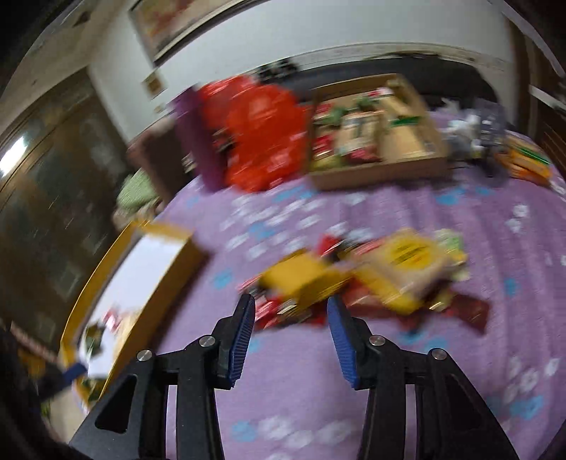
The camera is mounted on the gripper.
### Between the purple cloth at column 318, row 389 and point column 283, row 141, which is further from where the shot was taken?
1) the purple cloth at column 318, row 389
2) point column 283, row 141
2

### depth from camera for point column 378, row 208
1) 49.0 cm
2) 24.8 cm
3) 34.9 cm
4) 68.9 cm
2

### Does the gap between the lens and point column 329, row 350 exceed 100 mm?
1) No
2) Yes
2

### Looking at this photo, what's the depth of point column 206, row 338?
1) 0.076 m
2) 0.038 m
1

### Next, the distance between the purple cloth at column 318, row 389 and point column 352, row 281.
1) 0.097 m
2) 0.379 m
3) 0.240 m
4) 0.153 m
1

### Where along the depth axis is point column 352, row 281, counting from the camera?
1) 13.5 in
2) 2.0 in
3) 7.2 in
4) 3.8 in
3

